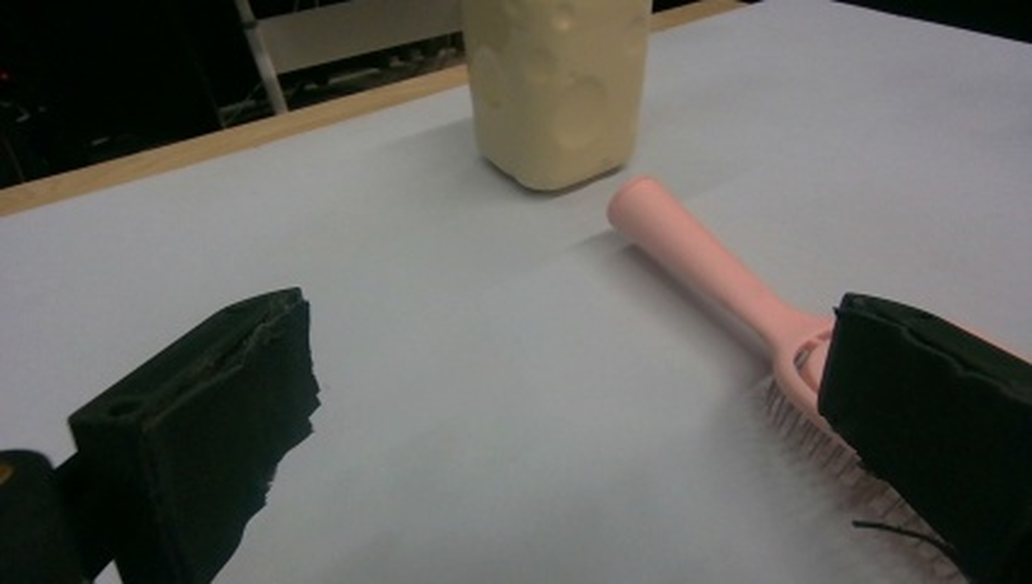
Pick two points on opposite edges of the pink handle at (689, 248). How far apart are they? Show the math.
Real size ≈ 10.2 cm
Endpoints: (621, 192), (799, 339)
Size in pixels = √((799 - 621)² + (339 - 192)²) = 231 px
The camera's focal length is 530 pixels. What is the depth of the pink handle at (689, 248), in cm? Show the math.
Depth = focal length · real size / size in pixels = 530 · 10.2 / 231 = 23.4 cm
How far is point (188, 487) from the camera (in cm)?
6.1
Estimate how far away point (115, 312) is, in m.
0.26
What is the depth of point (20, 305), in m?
0.27
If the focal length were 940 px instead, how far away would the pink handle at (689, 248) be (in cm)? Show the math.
Depth = focal length · real size / size in pixels = 940 · 10.2 / 231 = 41.5 cm
